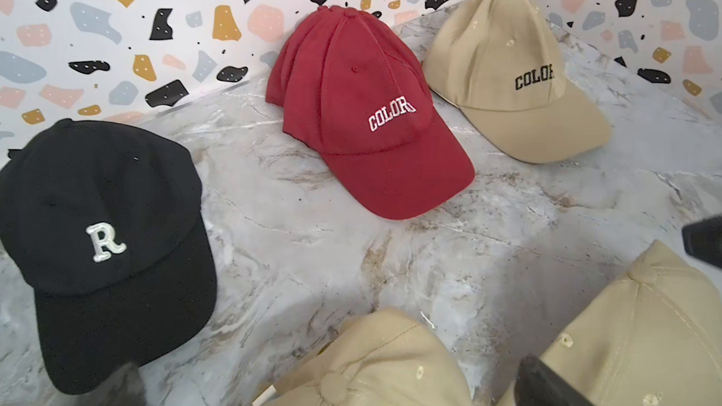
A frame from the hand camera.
Which direction, left or right as seen by the camera, moves the black cap @ (95, 195) horizontally farther from the red cap @ (350, 90)?
A) right B) left
Answer: B
Suppose the picture is rotated 270 degrees counterclockwise. Is the black cap @ (95, 195) then in the bottom or top half?
A) top B) bottom
Answer: A
If this photo were turned upside down, which would then appear lower in it: the red cap @ (350, 90) or the black cap @ (95, 195)?
A) the black cap B) the red cap
Answer: B
If you slide a sheet of paper up over the printed photo from its bottom edge, which of the red cap @ (350, 90) or the black cap @ (95, 195) gets hidden first?
A) the red cap B) the black cap
Answer: B
